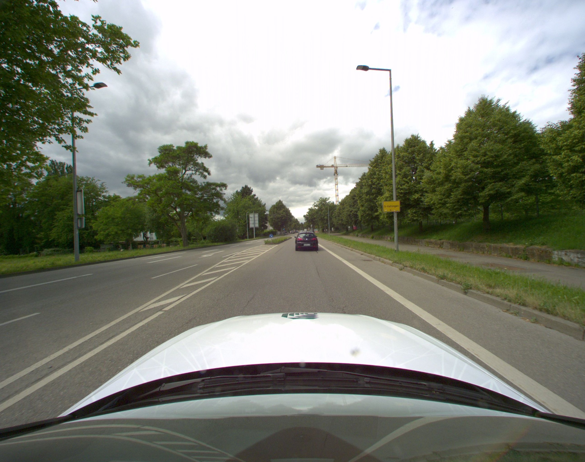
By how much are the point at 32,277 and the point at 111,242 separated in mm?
55556

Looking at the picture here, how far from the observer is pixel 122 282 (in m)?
6.91

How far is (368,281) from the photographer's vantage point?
6.21 m

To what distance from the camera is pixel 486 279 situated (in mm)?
5008

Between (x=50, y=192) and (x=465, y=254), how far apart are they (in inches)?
3553

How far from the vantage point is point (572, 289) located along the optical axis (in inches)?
177

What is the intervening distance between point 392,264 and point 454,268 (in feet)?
8.18

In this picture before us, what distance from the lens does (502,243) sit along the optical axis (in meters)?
12.7

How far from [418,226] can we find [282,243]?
17.3 meters

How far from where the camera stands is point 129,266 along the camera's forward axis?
10.8 m

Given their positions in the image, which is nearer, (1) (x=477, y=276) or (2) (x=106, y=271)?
(1) (x=477, y=276)

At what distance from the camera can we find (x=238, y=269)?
28.2 feet

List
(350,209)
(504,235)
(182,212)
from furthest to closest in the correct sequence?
(350,209) > (182,212) > (504,235)

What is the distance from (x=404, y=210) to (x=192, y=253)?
2074 cm

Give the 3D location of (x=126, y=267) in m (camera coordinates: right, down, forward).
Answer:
(-8.13, 1.78, 10.44)

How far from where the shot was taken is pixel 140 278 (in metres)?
7.35

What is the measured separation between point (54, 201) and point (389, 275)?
10247 cm

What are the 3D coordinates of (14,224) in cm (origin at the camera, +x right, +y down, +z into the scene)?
(-7737, -153, 5994)

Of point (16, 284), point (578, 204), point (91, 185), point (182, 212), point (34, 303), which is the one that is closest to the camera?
point (34, 303)

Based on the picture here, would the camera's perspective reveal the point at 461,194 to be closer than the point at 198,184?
Yes

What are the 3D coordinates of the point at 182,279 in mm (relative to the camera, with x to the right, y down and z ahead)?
(-3611, 1568, 6956)

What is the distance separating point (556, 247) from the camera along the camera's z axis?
10.1m

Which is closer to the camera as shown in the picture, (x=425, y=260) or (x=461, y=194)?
(x=425, y=260)
